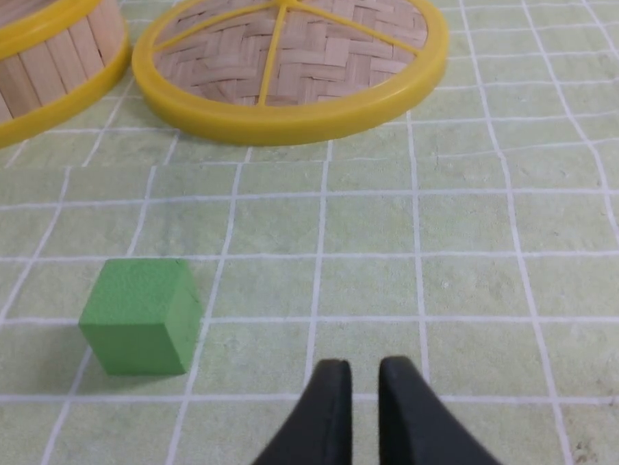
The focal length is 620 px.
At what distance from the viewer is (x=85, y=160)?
1.238 ft

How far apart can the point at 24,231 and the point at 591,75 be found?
1.136 feet

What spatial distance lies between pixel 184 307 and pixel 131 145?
0.166 metres

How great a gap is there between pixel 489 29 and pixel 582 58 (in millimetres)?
73

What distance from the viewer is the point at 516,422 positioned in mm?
223

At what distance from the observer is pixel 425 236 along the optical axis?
297 mm

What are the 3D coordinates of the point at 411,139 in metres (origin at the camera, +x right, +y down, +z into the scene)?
(0.059, -0.054, 0.361)

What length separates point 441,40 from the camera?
414 millimetres

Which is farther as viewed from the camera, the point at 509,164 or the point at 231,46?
the point at 231,46

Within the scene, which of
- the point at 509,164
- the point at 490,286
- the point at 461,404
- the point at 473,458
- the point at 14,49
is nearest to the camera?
the point at 473,458

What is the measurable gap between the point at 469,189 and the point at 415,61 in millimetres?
117

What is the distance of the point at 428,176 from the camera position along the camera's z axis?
0.328m

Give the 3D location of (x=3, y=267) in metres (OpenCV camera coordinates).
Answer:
(-0.151, 0.017, 0.315)

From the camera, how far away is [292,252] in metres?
0.300

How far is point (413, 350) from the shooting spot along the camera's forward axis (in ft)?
0.823

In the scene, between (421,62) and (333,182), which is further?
(421,62)

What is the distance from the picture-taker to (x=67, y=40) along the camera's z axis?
0.397 metres

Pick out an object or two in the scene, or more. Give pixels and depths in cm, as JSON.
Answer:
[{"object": "green cube", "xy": [140, 316], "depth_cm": 23.6}]
